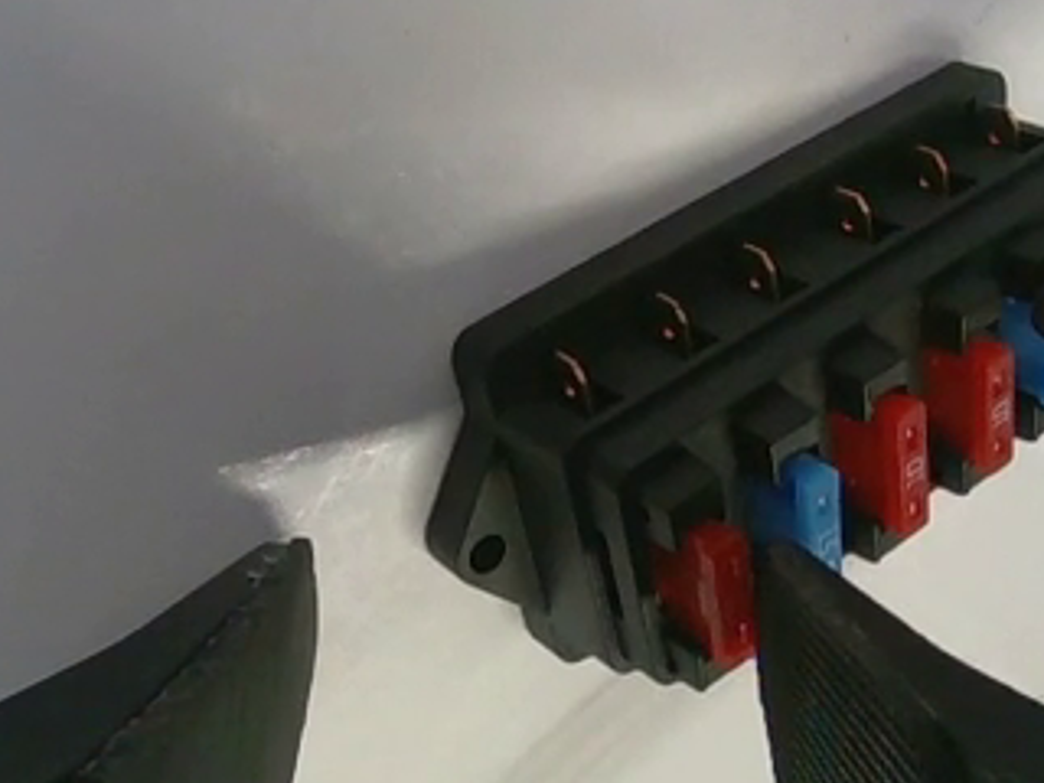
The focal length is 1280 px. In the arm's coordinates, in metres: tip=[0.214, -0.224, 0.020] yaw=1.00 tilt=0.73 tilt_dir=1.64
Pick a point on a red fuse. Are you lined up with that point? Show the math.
Red fuse: at (703, 582)
Spot straight below the gripper: (449, 529)
Gap right in the picture ≈ 0.015 m
Gap up in the picture ≈ 0.003 m
Picture right, in the arm's axes = (cos(yaw), sin(yaw)) = (cos(1.00), sin(1.00)) = (0.540, 0.841)
Picture up, in the arm's axes = (-sin(yaw), cos(yaw)) = (-0.841, 0.540)
Move = gap right × picture right + gap up × picture up = 0.015 × (0.540, 0.841) + 0.003 × (-0.841, 0.540) = (0.006, 0.014) m
Goal = tip + move = (0.214, -0.224) + (0.006, 0.014) = (0.220, -0.210) m
Length of the move = √(0.006² + 0.014²) = 0.015 m
Lined up (within 0.02 m)? 0.015 < 0.02, so yes
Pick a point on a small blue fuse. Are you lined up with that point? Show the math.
Small blue fuse: at (797, 510)
Spot straight below the gripper: (449, 529)
Gap right in the picture ≈ 0.028 m
Gap up in the picture ≈ 0.007 m
Picture right, in the arm's axes = (cos(yaw), sin(yaw)) = (cos(1.00), sin(1.00)) = (0.540, 0.841)
Picture up, in the arm's axes = (-sin(yaw), cos(yaw)) = (-0.841, 0.540)
Move = gap right × picture right + gap up × picture up = 0.028 × (0.540, 0.841) + 0.007 × (-0.841, 0.540) = (0.009, 0.027) m
Goal = tip + move = (0.214, -0.224) + (0.009, 0.027) = (0.223, -0.197) m
Length of the move = √(0.009² + 0.027²) = 0.028 m
Lined up (within 0.02 m)? 0.028 ≥ 0.02, so no
